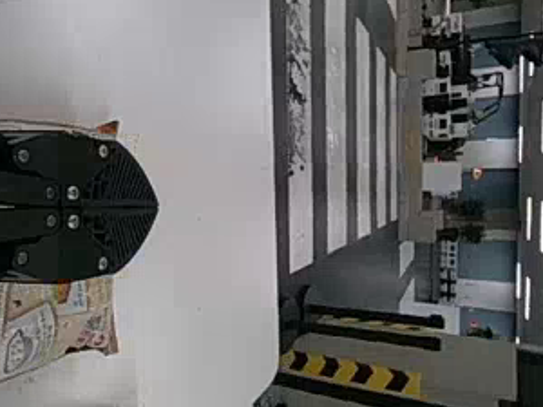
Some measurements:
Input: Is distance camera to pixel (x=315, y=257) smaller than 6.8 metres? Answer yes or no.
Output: Yes.
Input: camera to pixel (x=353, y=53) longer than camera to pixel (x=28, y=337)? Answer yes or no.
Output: Yes.
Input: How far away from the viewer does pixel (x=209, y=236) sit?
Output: 0.45 metres.
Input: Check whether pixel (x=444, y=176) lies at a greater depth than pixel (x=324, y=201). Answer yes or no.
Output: Yes.
